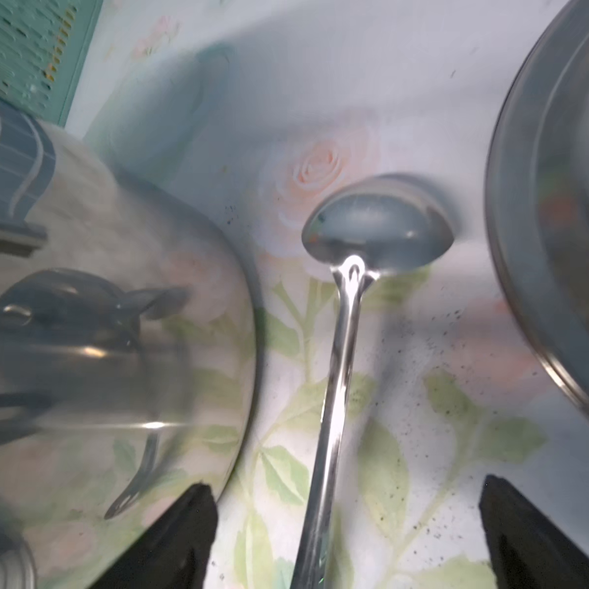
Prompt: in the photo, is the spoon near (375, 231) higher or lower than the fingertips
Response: Higher.

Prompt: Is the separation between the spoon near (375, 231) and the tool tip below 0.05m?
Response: Nope.

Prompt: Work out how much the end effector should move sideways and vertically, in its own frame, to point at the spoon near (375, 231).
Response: Right 0.014m; up 0.051m.

